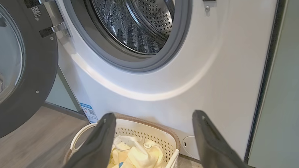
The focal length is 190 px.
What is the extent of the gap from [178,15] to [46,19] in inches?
13.57

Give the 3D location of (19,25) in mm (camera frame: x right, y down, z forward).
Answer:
(-293, -130, 424)

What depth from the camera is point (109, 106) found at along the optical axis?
620 mm

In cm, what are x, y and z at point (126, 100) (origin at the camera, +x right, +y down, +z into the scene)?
(-6.8, 5.0, 55.1)

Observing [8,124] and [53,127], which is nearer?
[8,124]

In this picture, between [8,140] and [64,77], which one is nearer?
[64,77]

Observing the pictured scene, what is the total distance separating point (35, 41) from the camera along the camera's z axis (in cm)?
46.2

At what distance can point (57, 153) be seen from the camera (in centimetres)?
72.0

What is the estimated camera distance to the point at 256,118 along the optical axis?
0.365 meters

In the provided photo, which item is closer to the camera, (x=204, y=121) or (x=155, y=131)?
(x=204, y=121)

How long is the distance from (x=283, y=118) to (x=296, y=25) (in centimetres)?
17.5

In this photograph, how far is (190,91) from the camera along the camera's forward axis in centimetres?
40.3

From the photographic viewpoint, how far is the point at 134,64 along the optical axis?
0.474 m

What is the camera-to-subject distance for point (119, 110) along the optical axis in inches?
23.72

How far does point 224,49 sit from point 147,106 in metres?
0.268

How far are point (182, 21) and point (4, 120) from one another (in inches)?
19.09

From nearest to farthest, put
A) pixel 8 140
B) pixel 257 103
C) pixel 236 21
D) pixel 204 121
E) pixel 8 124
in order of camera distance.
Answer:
1. pixel 204 121
2. pixel 236 21
3. pixel 257 103
4. pixel 8 124
5. pixel 8 140

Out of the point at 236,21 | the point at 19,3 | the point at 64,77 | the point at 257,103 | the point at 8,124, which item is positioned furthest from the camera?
the point at 64,77

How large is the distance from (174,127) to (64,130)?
0.563 m

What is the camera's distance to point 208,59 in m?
0.352

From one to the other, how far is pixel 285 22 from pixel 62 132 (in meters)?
0.861

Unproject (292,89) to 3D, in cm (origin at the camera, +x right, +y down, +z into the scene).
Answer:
(23.4, 0.9, 29.4)

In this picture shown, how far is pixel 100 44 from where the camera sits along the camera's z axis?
1.656 feet
